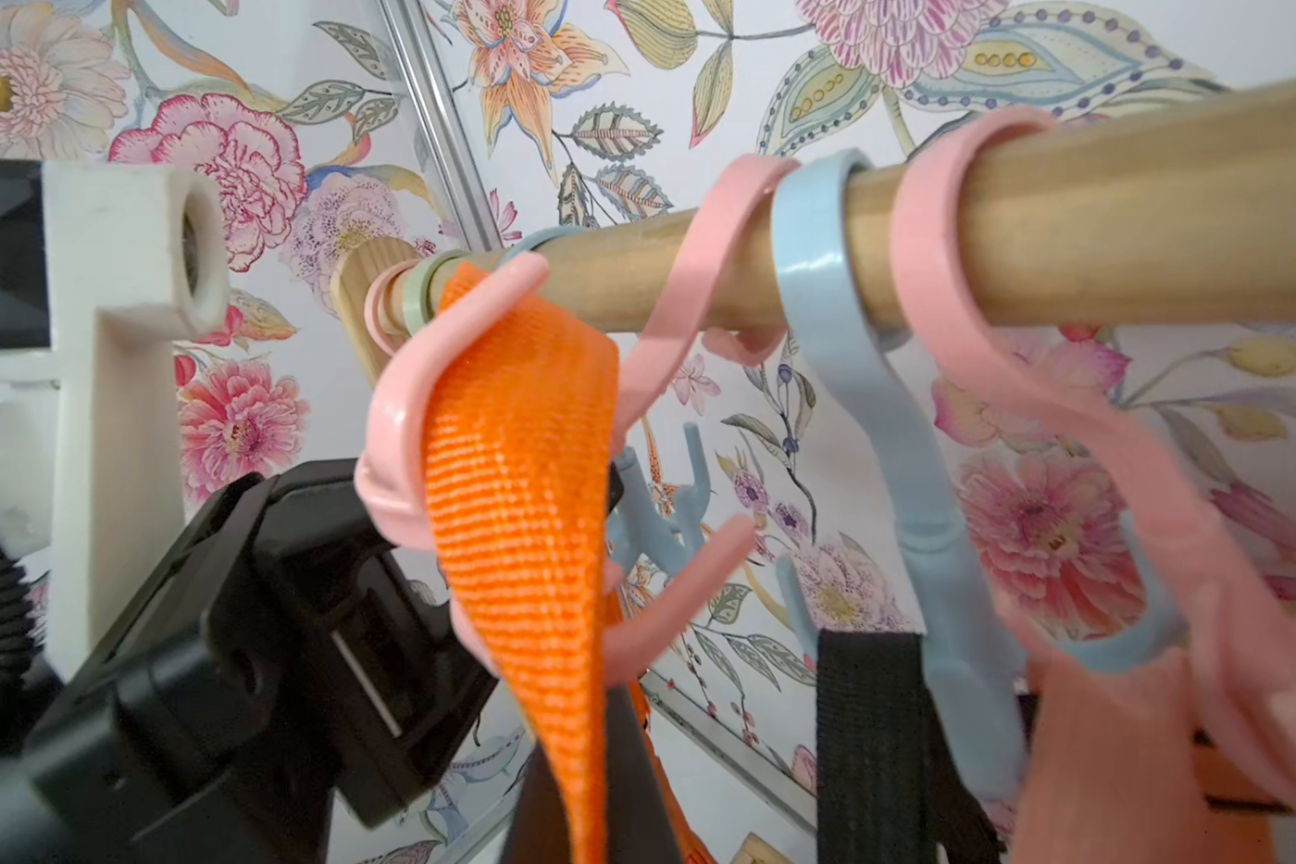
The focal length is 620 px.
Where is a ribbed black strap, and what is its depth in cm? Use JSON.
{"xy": [875, 707], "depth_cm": 15.9}
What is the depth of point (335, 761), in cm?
11.8
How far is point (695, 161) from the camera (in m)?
0.435
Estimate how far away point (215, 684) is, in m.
0.087
